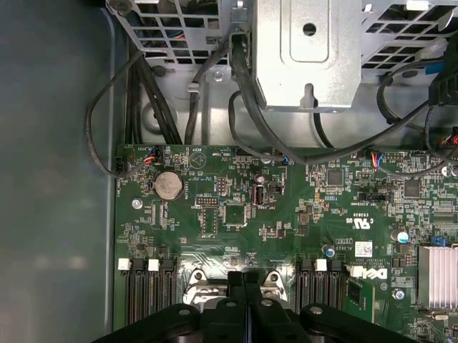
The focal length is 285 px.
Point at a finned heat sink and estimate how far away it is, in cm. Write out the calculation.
Pixel: (437, 275)
Endpoints: (437, 247), (437, 309)
Span in the image = 309 − 247 = 62 px
Physical span ≈ 4.6 cm
Distance from the camera = focal length × physical span ÷ span in the image = 285 × 4.6 ÷ 62 = 21.1 cm
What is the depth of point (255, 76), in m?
0.130
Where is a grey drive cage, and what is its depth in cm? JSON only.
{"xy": [308, 57], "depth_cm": 12.9}
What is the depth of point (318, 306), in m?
0.111
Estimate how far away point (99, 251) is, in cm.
19.1
